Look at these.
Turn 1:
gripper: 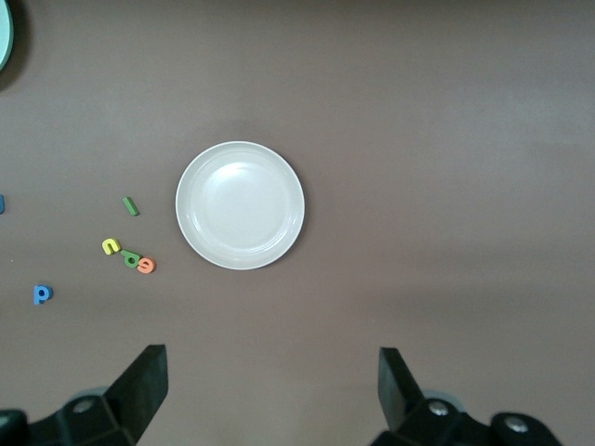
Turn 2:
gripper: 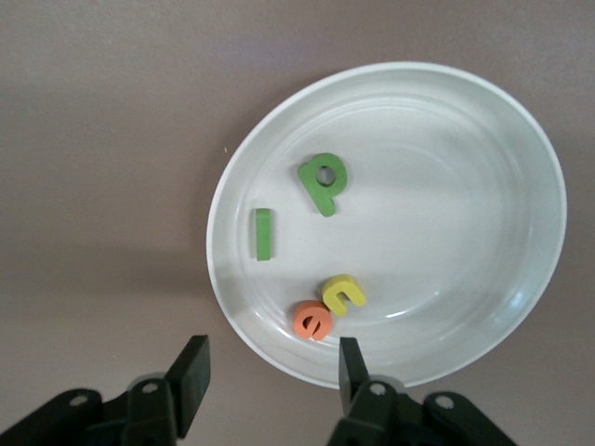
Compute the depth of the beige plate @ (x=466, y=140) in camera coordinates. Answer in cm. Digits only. 19.4
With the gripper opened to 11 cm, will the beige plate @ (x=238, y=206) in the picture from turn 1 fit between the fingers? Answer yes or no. no
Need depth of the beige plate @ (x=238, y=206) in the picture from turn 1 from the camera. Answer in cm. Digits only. 57.3
